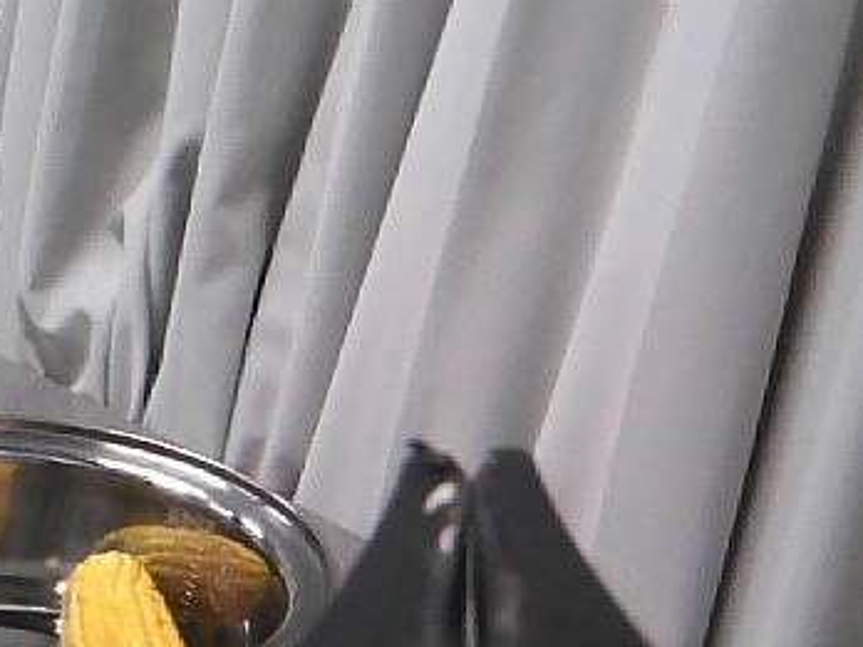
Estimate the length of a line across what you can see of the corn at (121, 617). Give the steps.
Actual size ≈ 4.6 cm
Opposite edges: (63, 617), (169, 617)
Size in the image = 169 - 63 = 106 px
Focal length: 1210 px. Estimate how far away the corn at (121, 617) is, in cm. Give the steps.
Distance from the camera = focal length * actual size / size in the image = 1210 * 4.6 / 106 = 52.5 cm
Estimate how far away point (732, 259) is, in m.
0.738
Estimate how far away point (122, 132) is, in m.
1.077
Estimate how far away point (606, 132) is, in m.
0.824
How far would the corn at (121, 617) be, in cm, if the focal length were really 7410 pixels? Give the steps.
Distance from the camera = focal length * actual size / size in the image = 7410 * 4.6 / 106 = 321.6 cm
